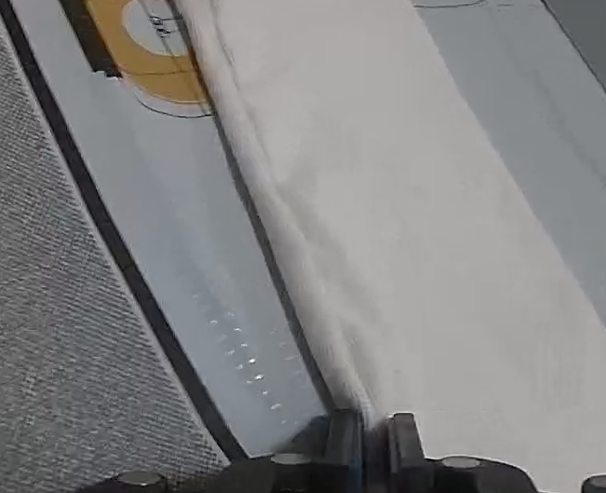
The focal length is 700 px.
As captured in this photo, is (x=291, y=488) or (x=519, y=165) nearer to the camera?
(x=291, y=488)

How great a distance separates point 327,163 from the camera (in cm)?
20.2

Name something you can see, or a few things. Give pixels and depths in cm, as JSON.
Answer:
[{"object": "white shirt", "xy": [395, 198], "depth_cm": 21.2}]

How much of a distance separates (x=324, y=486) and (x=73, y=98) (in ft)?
0.38

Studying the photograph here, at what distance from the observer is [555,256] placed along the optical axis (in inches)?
9.69

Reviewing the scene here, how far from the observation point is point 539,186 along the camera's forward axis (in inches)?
10.43

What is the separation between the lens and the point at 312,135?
20.5 centimetres

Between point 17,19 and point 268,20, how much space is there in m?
0.08

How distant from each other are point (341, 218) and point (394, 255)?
2.0 cm

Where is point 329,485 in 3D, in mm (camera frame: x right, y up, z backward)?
(4, -38, -106)

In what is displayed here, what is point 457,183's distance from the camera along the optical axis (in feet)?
0.77

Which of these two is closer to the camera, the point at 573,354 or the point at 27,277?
the point at 27,277

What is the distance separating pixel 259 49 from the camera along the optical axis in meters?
0.21

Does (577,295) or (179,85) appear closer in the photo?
(179,85)

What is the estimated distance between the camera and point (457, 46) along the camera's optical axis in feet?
0.93

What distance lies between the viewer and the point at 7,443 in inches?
4.81

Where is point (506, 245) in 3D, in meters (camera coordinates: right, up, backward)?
(0.070, 0.001, -0.232)

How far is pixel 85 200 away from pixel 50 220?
0.41 inches
